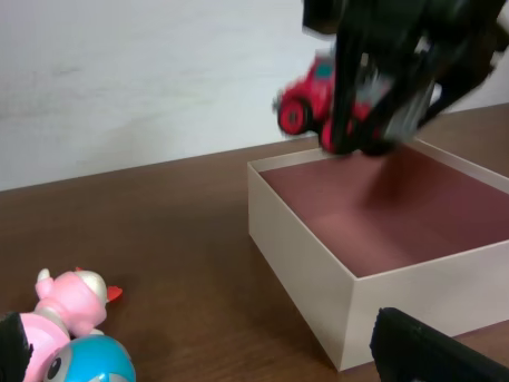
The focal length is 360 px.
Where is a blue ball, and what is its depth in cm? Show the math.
Position in the image: (89, 373)
Endpoints: (49, 368), (133, 368)
Span in pixels = 133 - 49 = 84 px
True span ≈ 5.2 cm
Distance = focal length × true span / span in pixels = 360 × 5.2 / 84 = 22.3 cm
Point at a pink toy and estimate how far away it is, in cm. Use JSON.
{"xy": [75, 295], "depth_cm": 30.4}
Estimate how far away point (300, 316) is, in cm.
31.6
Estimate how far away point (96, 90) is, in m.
0.559
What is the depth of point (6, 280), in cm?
39.5
